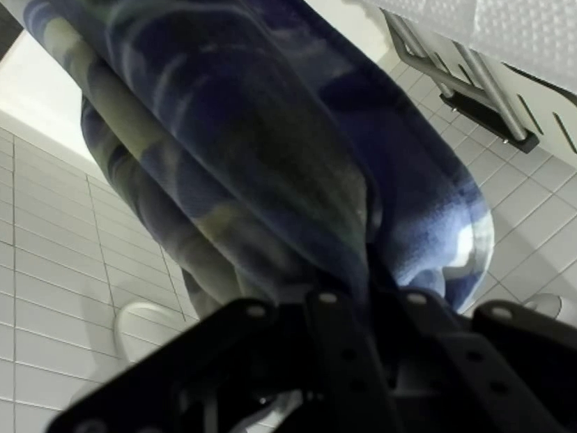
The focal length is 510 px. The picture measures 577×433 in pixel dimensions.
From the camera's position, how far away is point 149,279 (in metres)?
1.351

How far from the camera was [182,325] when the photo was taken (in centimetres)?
129.5

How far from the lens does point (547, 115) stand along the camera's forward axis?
102.6 cm

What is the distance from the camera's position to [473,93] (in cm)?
121.7

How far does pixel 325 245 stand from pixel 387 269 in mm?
23

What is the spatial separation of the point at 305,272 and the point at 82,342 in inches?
36.59

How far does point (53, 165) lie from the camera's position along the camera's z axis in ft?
4.620

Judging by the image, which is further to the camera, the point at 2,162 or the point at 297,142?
the point at 2,162

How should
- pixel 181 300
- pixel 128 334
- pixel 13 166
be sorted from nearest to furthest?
pixel 128 334 → pixel 13 166 → pixel 181 300

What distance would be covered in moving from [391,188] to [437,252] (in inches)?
0.95

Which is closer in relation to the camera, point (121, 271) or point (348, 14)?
point (121, 271)

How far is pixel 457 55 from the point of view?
3.765 feet

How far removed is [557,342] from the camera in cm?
11.2

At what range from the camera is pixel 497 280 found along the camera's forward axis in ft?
4.056

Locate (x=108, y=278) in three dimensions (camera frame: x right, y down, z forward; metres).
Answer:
(-0.431, 0.149, 1.193)

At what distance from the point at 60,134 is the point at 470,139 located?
1.177m

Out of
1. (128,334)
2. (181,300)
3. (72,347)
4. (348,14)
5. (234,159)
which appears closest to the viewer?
(234,159)

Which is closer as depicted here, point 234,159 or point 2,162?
point 234,159

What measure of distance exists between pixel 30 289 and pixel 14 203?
0.277 meters

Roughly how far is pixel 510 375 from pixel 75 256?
1193 millimetres

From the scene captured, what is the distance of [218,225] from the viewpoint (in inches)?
5.89

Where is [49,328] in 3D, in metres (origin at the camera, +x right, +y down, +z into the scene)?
(-0.441, 0.207, 0.911)

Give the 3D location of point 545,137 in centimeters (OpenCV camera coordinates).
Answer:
(55.0, -16.9, 114.3)
